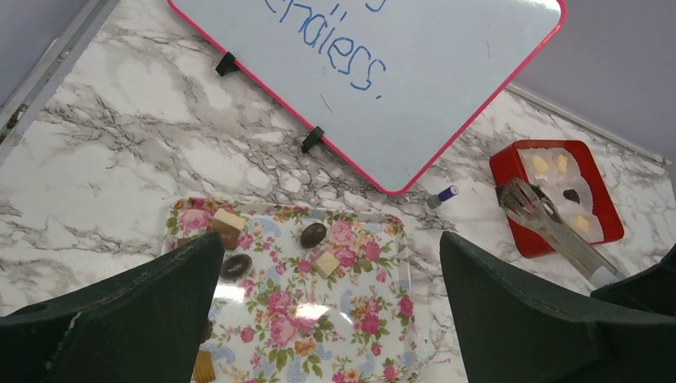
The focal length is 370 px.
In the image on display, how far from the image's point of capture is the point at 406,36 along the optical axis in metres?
0.44

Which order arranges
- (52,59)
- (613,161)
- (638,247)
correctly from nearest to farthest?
(52,59), (638,247), (613,161)

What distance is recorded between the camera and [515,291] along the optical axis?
0.09 m

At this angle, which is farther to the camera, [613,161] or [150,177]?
[613,161]

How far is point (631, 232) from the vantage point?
0.69m

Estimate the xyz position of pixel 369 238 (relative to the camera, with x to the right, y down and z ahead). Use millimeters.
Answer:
(42, 63, 489)

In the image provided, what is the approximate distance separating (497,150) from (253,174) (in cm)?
42.8

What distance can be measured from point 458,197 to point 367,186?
0.16 metres

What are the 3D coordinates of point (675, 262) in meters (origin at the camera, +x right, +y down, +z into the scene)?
(0.241, 0.050, 0.252)

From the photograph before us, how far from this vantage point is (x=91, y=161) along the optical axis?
1.349ft

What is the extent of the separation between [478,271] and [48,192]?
444 millimetres

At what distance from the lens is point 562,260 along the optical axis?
1.966 feet

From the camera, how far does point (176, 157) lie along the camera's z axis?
0.45m

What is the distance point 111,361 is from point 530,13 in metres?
0.47

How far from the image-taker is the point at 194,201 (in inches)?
16.52

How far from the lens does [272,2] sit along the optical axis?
0.46 metres

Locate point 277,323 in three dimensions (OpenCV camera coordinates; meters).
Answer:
(-0.068, 0.147, 0.411)

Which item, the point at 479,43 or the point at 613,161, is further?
the point at 613,161

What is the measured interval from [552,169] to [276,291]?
534 mm

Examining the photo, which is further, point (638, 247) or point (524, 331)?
point (638, 247)

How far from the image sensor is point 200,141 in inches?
18.20

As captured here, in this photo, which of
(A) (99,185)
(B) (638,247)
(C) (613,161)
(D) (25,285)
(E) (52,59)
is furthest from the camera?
(C) (613,161)

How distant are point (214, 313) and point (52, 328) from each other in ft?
1.17
